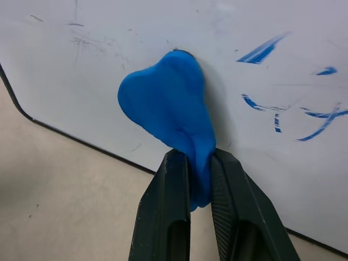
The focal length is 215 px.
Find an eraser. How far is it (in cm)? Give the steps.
Position in the image: (168, 116)
Edge pixels: (149, 67), (210, 176)
Apparent span = √((210 - 149)² + (176 - 67)²) = 125 px
True span ≈ 5.0 cm
Distance = focal length · true span / apparent span = 215 · 5.0 / 125 = 8.6 cm
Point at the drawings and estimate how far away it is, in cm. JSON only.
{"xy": [282, 109], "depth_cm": 8.5}
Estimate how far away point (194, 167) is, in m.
0.088
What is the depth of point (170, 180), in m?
0.070
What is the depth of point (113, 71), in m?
0.104
